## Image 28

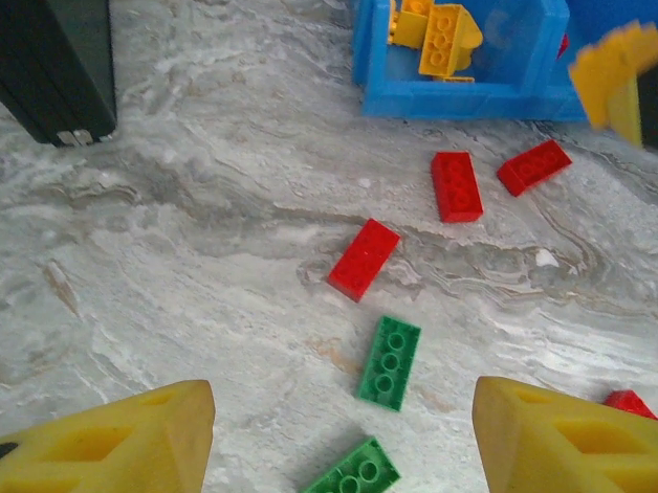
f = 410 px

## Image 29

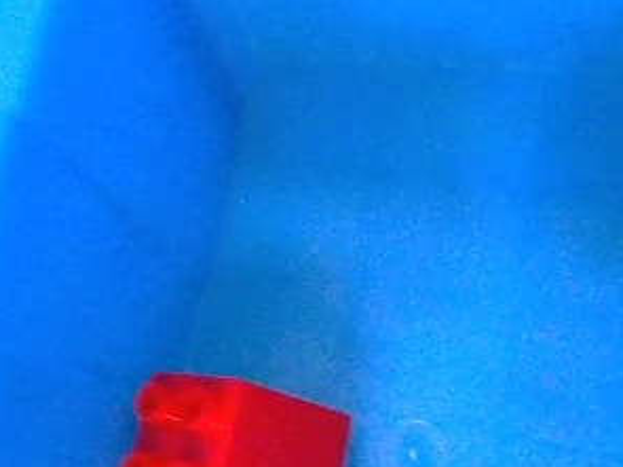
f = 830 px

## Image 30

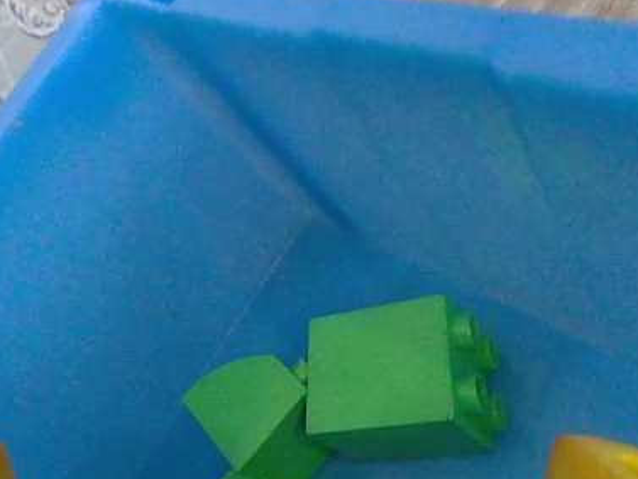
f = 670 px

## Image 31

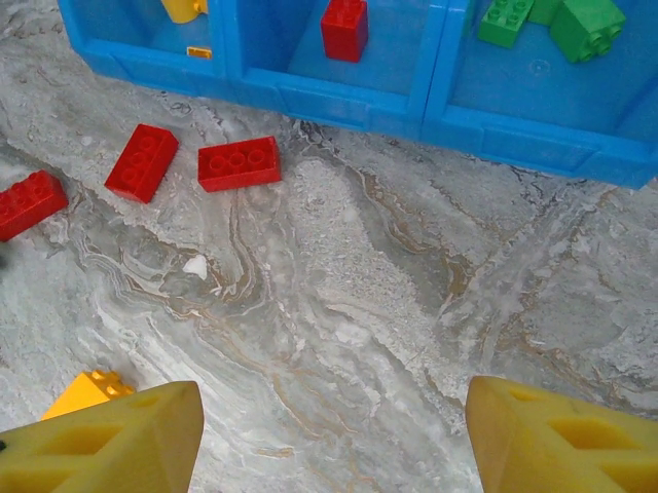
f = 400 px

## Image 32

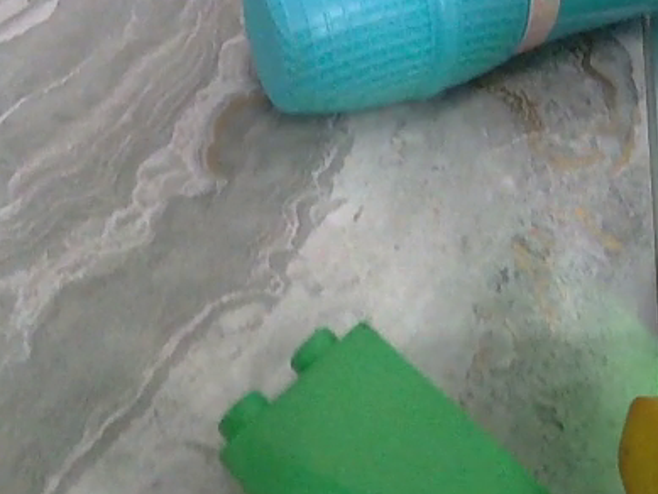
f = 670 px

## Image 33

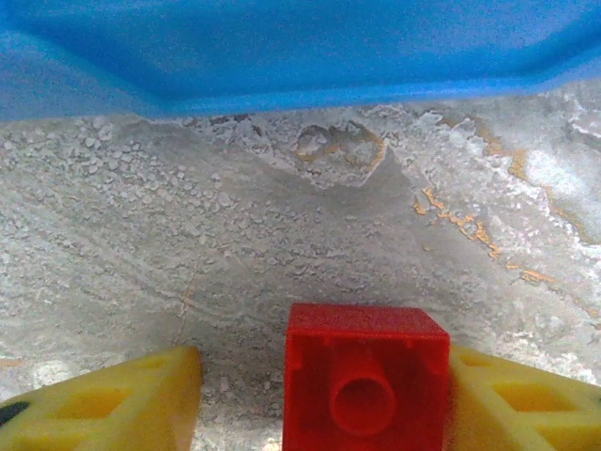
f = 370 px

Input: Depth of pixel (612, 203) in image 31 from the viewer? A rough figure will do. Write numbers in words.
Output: Thirty centimetres
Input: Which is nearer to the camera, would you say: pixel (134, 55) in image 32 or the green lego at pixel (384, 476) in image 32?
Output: The green lego at pixel (384, 476) in image 32
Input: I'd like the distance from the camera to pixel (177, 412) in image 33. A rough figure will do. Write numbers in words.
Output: Eight centimetres
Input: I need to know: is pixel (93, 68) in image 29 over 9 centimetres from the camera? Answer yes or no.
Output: Yes
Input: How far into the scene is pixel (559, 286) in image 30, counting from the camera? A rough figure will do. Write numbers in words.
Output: Sixteen centimetres
